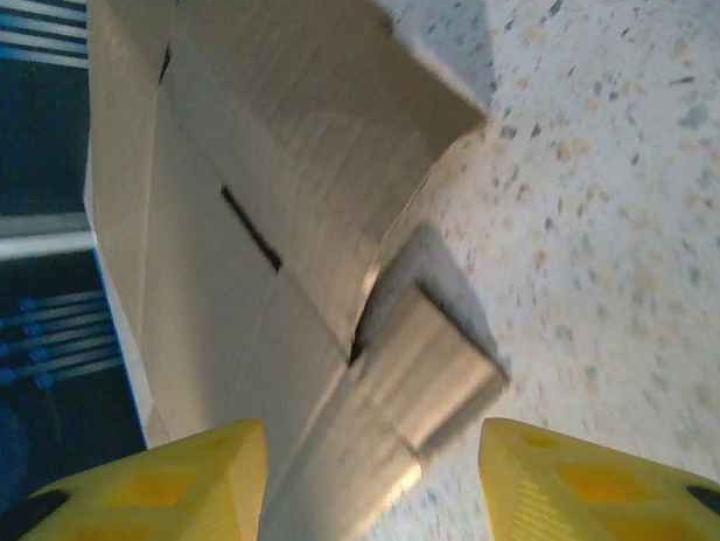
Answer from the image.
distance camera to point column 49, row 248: 26.3 inches
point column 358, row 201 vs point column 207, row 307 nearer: point column 358, row 201
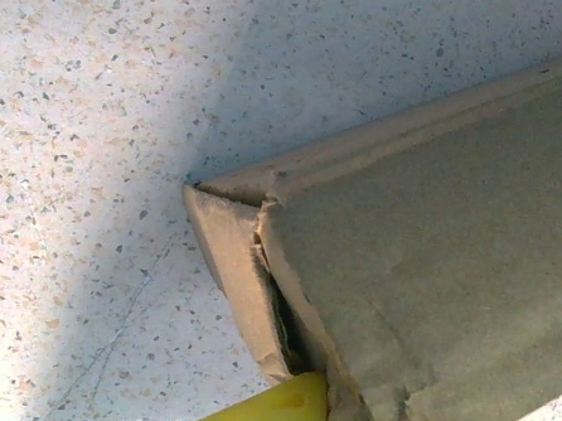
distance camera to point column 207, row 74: 9.3 inches
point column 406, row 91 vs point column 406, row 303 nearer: point column 406, row 303
